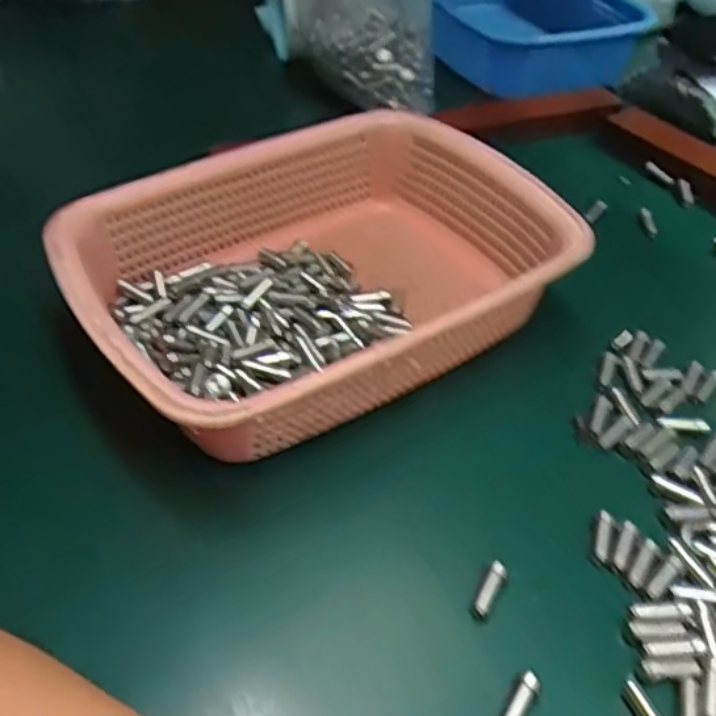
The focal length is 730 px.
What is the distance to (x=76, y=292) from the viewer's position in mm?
399

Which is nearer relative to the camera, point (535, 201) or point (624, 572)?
point (624, 572)

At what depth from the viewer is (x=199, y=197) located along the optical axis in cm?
49.9

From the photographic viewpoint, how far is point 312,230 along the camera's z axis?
1.851 feet

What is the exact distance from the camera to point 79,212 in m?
0.455

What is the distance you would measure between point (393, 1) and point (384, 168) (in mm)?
194

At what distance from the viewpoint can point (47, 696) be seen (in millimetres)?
261

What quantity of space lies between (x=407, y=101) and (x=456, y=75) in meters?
0.063

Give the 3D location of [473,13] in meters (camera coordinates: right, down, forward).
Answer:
(0.148, -0.440, 0.938)

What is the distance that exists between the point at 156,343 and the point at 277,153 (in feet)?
0.576

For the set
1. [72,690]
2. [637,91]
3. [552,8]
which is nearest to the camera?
[72,690]

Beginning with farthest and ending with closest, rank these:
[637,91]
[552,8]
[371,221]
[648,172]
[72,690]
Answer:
[552,8] > [637,91] > [648,172] > [371,221] > [72,690]

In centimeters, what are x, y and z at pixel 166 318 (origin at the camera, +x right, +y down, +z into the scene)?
(-12.2, -2.5, 46.5)

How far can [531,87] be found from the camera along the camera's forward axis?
2.507 feet

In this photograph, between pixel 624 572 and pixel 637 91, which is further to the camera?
pixel 637 91

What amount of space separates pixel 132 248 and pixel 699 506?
1.252 feet

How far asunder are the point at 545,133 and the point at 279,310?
369mm

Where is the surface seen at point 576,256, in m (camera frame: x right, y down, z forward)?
(0.131, -0.061, 0.441)

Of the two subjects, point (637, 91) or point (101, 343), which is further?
point (637, 91)

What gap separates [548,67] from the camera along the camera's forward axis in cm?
75.1

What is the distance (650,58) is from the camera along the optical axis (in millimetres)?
777

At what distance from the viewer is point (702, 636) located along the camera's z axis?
0.339 m

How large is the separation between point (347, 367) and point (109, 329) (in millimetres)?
123
